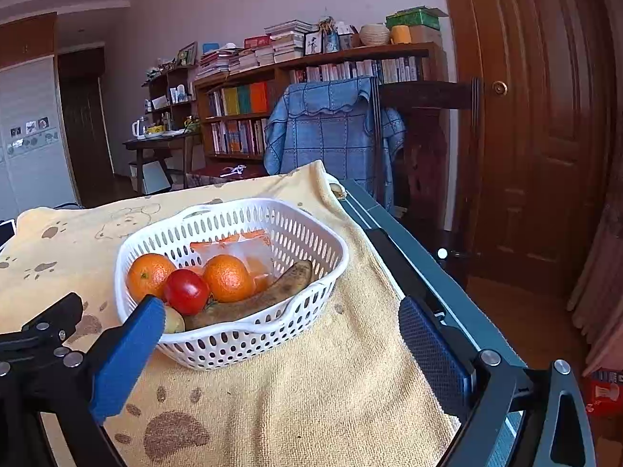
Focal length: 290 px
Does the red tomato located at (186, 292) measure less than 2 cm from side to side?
No
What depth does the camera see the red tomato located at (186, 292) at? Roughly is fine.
The distance between the lens and the red tomato located at (186, 292) is 17 cm.
